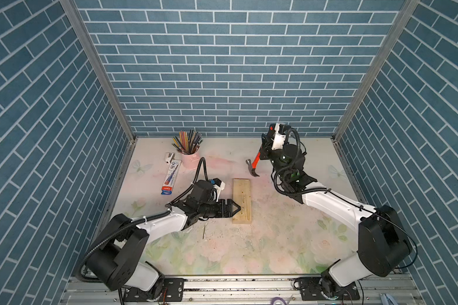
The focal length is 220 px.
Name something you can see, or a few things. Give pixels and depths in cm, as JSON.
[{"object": "bundle of coloured pencils", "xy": [185, 143], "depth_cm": 104.4}, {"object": "white blue pencil box", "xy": [168, 185], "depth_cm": 101.2}]
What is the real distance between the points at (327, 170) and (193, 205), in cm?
73.4
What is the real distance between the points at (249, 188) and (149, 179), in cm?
49.2
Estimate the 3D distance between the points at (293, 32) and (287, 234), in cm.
80.6
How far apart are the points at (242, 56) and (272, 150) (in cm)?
45.1
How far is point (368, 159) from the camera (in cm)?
101.4
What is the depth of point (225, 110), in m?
1.13
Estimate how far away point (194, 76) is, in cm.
98.8
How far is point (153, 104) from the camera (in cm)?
110.5
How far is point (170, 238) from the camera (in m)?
0.87
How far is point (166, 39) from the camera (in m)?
0.86
